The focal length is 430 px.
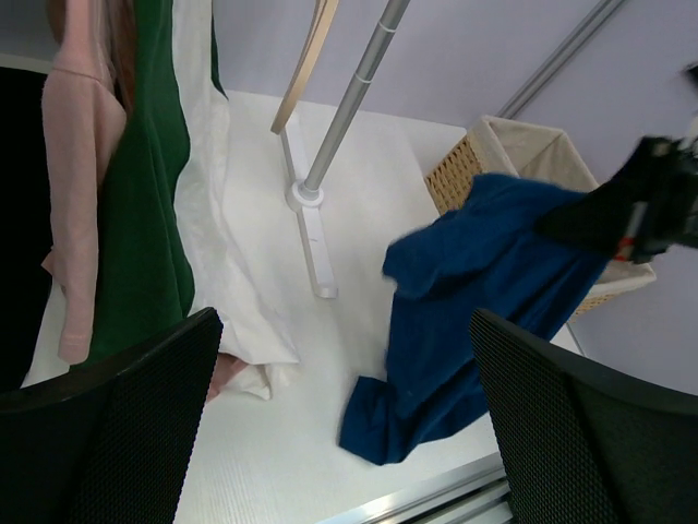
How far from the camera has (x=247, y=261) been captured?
0.607 meters

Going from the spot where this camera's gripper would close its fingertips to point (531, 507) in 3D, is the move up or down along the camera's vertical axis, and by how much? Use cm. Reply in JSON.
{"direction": "down", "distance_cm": 4.0}

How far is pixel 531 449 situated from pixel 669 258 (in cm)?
84.3

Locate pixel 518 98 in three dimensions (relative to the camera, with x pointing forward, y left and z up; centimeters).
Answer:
(100.1, -39.8, 39.7)

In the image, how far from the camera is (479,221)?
40.5 cm

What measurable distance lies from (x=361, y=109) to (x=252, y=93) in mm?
238

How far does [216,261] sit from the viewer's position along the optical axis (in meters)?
0.447

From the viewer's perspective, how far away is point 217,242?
0.452 metres

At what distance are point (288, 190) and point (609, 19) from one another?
0.729 metres

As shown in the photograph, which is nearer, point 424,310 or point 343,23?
point 424,310

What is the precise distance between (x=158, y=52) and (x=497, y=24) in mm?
773

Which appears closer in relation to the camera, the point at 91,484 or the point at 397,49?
the point at 91,484

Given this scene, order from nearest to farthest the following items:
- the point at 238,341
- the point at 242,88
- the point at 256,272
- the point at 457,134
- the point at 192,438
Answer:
the point at 192,438 < the point at 238,341 < the point at 256,272 < the point at 242,88 < the point at 457,134

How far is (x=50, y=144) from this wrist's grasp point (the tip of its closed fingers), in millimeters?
176

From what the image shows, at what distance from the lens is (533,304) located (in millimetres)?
401

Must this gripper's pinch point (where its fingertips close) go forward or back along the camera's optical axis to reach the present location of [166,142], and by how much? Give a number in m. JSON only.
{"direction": "forward", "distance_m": 0.104}

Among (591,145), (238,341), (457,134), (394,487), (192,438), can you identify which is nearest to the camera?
(192,438)

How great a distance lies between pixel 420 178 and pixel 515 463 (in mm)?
810

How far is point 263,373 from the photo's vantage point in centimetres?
49.9

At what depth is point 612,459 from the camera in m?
0.072

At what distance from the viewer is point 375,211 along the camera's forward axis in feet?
2.543

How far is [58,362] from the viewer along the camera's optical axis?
0.446 meters

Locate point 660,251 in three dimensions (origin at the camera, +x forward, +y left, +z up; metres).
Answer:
(0.332, -0.245, 0.011)

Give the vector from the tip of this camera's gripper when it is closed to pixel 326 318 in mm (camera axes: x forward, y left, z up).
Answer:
(470, 33, -56)

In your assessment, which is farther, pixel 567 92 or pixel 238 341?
pixel 567 92

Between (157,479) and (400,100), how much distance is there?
92.5 centimetres

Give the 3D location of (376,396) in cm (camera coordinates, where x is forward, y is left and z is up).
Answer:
(56.4, -3.5, -17.3)
